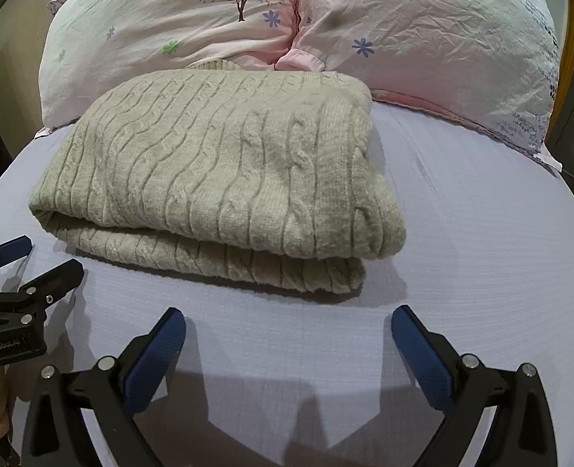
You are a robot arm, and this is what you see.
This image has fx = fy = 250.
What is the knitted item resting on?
A smooth, pale grey-lilac fabric surface
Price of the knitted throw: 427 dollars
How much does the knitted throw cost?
427 dollars
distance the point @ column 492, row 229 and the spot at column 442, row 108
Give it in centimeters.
roughly 18.9 cm
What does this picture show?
A folded beige cable-knit cloth lies on a pale bed-like surface, with patterned white pillows behind it and black gripper parts in the foreground.
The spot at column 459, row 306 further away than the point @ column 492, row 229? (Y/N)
N
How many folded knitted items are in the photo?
There is one folded knitted item.
